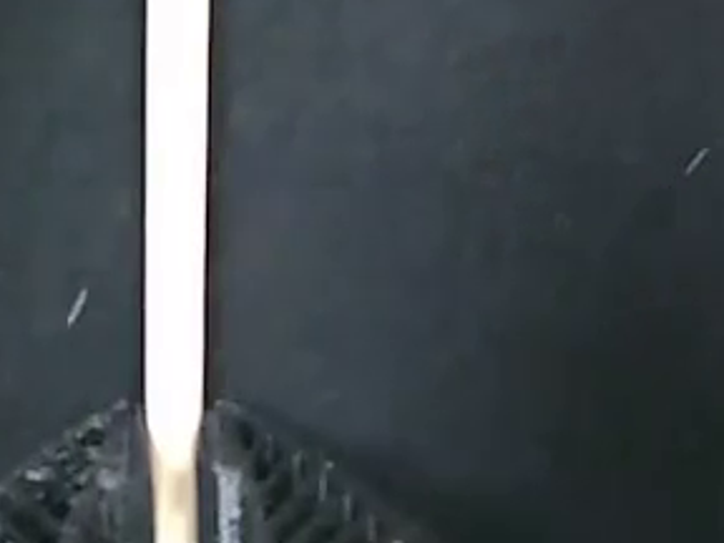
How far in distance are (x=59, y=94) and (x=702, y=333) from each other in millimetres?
74

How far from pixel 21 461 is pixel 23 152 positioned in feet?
0.107

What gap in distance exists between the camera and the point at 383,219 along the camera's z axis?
11.9cm

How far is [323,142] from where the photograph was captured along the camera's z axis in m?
0.117

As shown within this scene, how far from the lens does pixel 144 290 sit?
12.0cm

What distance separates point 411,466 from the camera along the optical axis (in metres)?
0.125

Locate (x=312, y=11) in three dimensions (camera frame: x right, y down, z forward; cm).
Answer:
(-0.5, -2.6, 11.5)

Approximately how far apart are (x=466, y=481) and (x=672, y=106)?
1.81 inches

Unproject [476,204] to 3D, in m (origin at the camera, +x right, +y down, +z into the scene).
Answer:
(0.012, -0.007, 0.120)

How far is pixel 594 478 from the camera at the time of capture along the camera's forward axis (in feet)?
0.424

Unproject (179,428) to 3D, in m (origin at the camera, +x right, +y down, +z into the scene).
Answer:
(-0.020, 0.017, 0.120)

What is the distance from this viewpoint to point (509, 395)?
125mm

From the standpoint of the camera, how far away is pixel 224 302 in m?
0.119

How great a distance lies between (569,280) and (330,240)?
2.6 cm

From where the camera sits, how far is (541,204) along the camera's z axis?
12.2cm

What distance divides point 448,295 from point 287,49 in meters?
0.031

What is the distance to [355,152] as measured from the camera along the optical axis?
0.385ft
